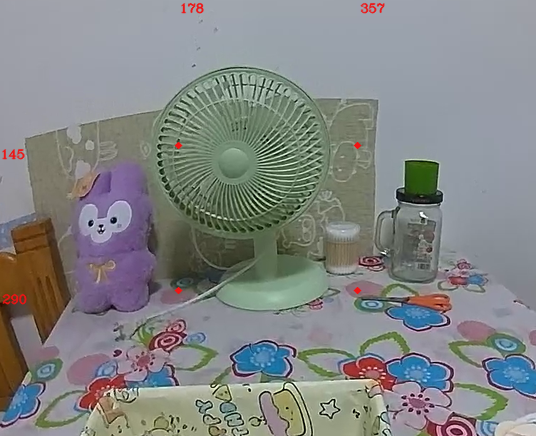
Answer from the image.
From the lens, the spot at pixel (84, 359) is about 51.1 cm away.
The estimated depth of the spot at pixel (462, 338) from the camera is 48.1 cm.
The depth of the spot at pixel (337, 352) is 47.4 cm.
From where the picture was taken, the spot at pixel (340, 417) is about 26.7 cm away.
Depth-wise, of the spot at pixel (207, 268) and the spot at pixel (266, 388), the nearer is the spot at pixel (266, 388).
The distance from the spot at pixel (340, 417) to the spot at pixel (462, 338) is 28.6 cm.
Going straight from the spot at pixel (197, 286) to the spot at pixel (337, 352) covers 29.7 cm.
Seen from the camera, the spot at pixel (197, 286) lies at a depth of 69.6 cm.
